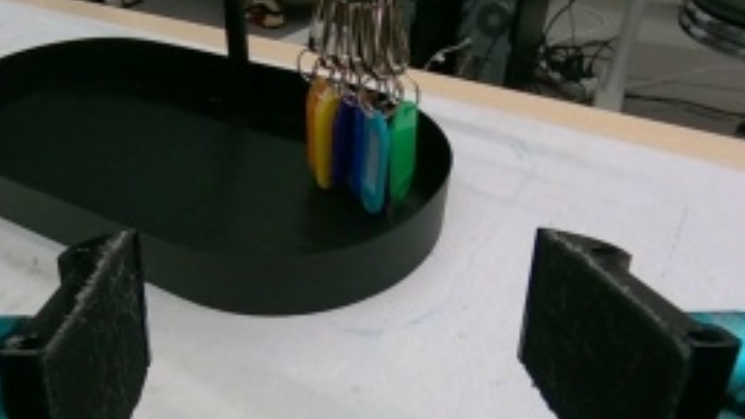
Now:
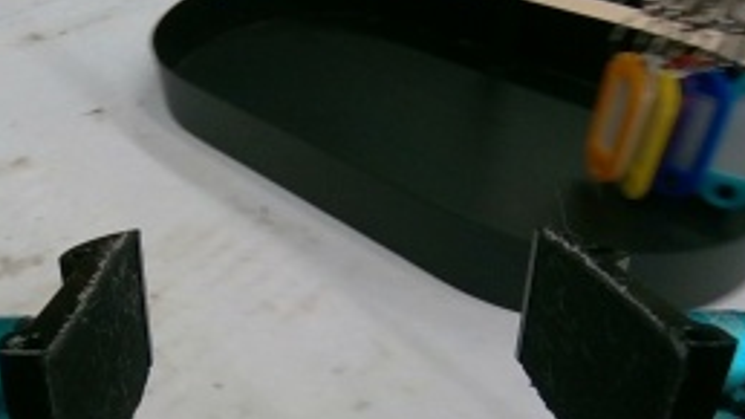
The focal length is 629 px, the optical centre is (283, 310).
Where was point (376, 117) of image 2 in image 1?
[138, 169]
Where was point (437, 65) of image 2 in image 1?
[192, 119]
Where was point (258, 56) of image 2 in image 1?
[33, 125]
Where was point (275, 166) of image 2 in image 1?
[41, 221]
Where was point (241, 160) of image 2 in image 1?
[14, 220]
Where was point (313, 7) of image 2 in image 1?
[83, 78]
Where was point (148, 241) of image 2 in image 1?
out of view
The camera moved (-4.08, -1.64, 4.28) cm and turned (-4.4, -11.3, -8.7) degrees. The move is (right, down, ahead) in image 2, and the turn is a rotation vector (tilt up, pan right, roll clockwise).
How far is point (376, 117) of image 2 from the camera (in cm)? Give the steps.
Match in image 1: (138, 169)
Lens distortion: small
Corrected for the turn = (138, 169) rotated by (4.4, 11.3, 8.7) degrees = (289, 110)
Disparity in x = 289 - 376 = -87 px
Pixels from centre = 289 - 283 = 6 px
Depth = (focal length * move right - pixels from centre * move ahead) / disparity = (629 * (-4.08) - 6 * 4.28) / (-87) = (-2566.32 - 25.68) / (-87) = -2592 / (-87) = 29.8 cm
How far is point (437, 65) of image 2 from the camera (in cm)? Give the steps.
Match in image 1: (192, 119)
Lens distortion: small
Corrected for the turn = (192, 119) rotated by (4.4, 11.3, 8.7) degrees = (350, 63)
Disparity in x = 350 - 437 = -87 px
Pixels from centre = 350 - 283 = 67 px
Depth = (focal length * move right - pixels from centre * move ahead) / disparity = (629 * (-4.08) - 67 * 4.28) / (-87) = (-2566.32 - 286.76) / (-87) = -2853.08 / (-87) = 32.8 cm
